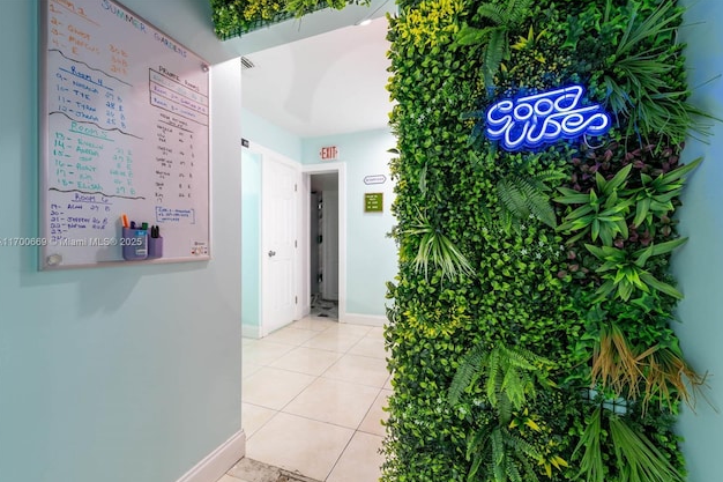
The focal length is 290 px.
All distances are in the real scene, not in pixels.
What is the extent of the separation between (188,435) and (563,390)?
1.67m

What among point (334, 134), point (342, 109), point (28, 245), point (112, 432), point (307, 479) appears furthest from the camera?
point (334, 134)

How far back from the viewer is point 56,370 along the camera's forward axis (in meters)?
0.98

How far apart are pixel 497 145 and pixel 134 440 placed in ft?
6.15

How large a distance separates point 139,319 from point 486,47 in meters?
1.73

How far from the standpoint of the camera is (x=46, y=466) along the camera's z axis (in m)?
0.96

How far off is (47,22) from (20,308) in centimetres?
92

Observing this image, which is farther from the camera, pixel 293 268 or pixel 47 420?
pixel 293 268

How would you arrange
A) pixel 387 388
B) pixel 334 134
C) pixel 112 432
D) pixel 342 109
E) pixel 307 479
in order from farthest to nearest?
pixel 334 134
pixel 342 109
pixel 387 388
pixel 307 479
pixel 112 432

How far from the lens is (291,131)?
13.2 feet

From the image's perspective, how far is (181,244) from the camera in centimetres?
139

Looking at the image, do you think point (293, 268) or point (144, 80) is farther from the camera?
point (293, 268)

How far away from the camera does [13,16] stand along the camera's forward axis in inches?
35.2

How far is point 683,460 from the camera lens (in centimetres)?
89

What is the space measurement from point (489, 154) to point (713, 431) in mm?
1033

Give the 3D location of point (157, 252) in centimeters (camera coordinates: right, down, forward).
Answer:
(-88, 5, 125)

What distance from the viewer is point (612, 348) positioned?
0.92m

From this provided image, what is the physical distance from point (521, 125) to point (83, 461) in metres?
1.99

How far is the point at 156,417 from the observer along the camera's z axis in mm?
1284

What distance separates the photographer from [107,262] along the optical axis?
1112mm

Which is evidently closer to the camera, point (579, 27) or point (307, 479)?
point (579, 27)

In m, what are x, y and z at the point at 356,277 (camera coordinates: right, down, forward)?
(-0.08, 0.54, 4.19)

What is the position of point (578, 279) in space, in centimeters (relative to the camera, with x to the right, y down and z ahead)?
(76, 13, 101)
